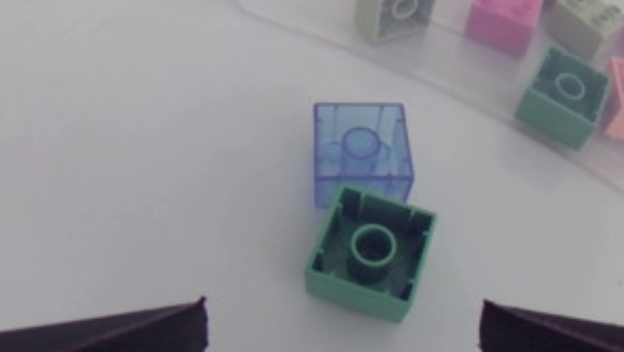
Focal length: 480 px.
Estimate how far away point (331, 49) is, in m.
0.209
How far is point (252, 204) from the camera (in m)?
0.166
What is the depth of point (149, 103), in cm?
18.7
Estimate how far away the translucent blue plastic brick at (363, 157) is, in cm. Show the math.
Physical size: about 3.2 cm
Endpoints: (313, 157), (411, 157)
Apparent size = 411 - 313 = 98 px
Distance = focal length * physical size / apparent size = 480 * 3.2 / 98 = 15.7 cm
